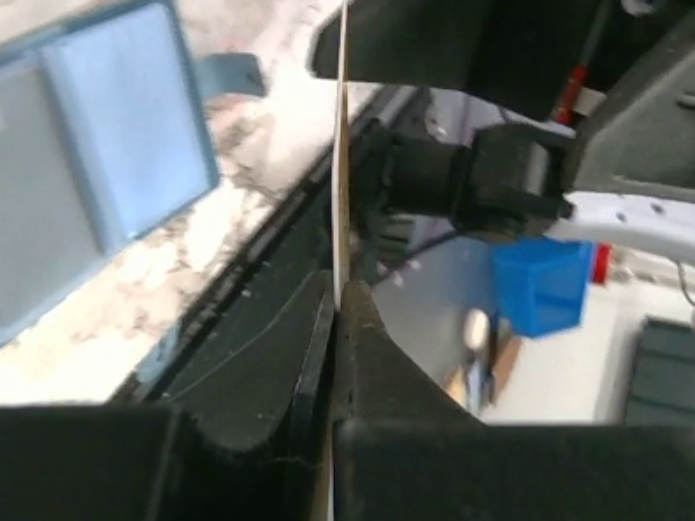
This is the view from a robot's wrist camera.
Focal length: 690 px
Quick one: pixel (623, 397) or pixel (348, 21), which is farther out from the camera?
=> Pixel (623, 397)
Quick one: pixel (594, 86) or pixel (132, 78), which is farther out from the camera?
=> Pixel (132, 78)
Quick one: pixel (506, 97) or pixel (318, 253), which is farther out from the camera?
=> Pixel (318, 253)
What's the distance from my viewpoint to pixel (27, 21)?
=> 25.7 centimetres
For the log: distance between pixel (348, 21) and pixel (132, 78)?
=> 13.5 centimetres
